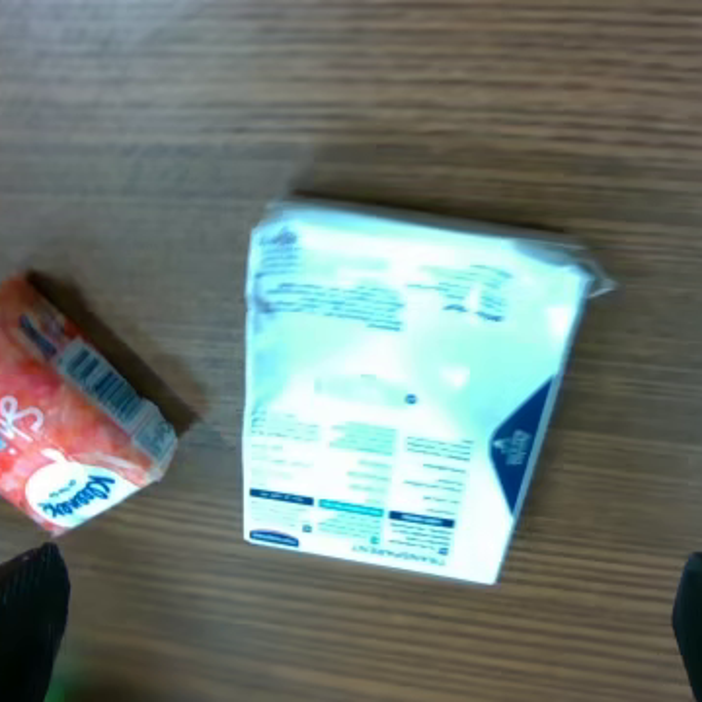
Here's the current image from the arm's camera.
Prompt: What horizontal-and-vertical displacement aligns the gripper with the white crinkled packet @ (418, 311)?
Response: Right: 11 millimetres, up: 17 millimetres

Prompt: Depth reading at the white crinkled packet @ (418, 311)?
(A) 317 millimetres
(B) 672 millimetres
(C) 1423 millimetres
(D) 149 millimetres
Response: D

